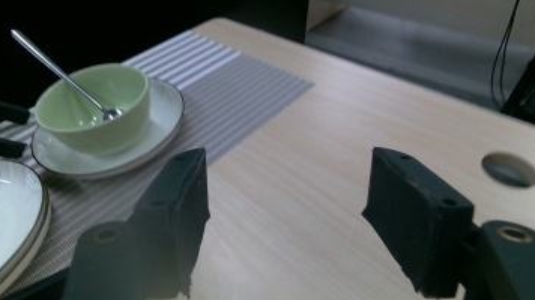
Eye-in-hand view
Input: Once the photo is flipped left to right, which side of the frame holds the green bowl seen at x=68, y=114, right or left?
A: left
B: right
Output: B
Input: To set a cup down as far from the green bowl seen at x=68, y=114 as possible, which side of the image should it go on, left or right?
A: left
B: right
Output: B
Input: Swinging the camera left or right: which one points it more at the small plate seen at x=78, y=165?
A: right
B: left
Output: B
